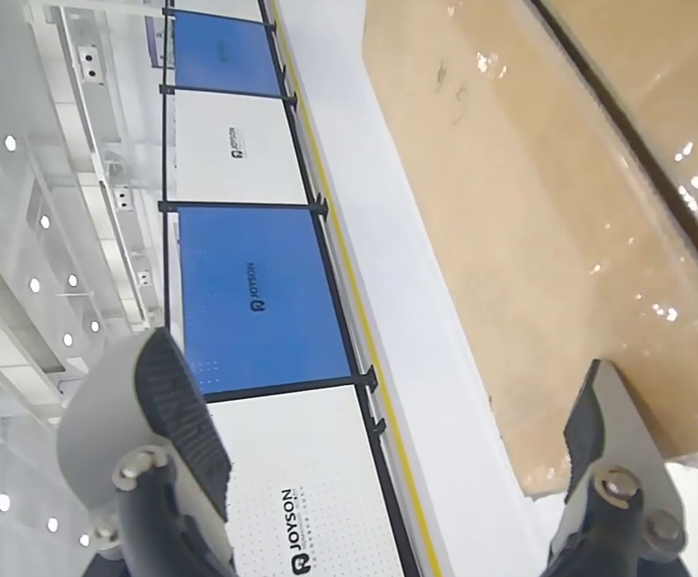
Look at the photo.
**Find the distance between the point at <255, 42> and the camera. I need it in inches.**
Its depth is about 177.0 in.

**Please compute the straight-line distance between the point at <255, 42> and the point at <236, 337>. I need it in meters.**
Somewhere around 3.403 m.

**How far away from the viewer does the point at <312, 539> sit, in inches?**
About 74.1 in from the camera.

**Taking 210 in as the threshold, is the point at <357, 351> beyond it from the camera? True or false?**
false

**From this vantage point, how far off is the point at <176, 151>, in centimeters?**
332.3 cm, roughly.

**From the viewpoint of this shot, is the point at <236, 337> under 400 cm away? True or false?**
true

